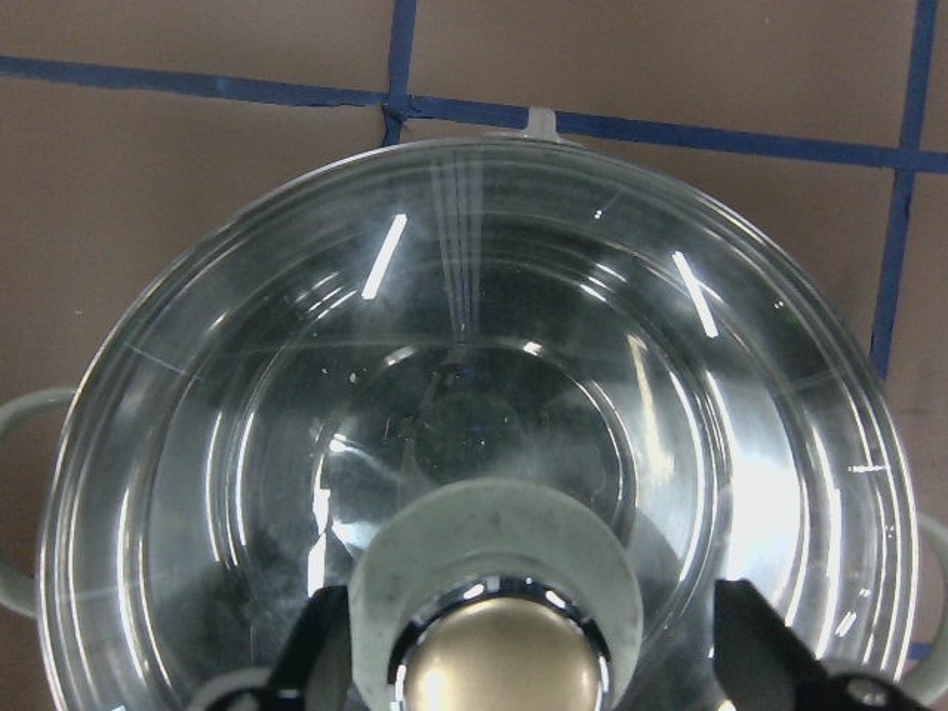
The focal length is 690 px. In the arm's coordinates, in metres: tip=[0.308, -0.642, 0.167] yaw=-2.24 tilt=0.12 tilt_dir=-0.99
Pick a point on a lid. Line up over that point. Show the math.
Lid: pixel (285, 433)
Spot straight below the gripper: (527, 603)
Gap right in the picture ≈ -0.080 m
Gap up in the picture ≈ 0.031 m
Picture right, in the arm's axes = (cos(yaw), sin(yaw)) = (cos(-2.24), sin(-2.24)) = (-0.620, -0.784)
Picture up, in the arm's axes = (-sin(yaw), cos(yaw)) = (0.784, -0.620)
Move = gap right × picture right + gap up × picture up = -0.080 × (-0.620, -0.784) + 0.031 × (0.784, -0.620) = (0.074, 0.043) m
Goal = tip + move = (0.308, -0.642) + (0.074, 0.043) = (0.382, -0.599) m
Distance to move = √(0.074² + 0.043²) = 0.086 m
Already lined up (within 0.02 m)? 0.086 ≥ 0.02, so no
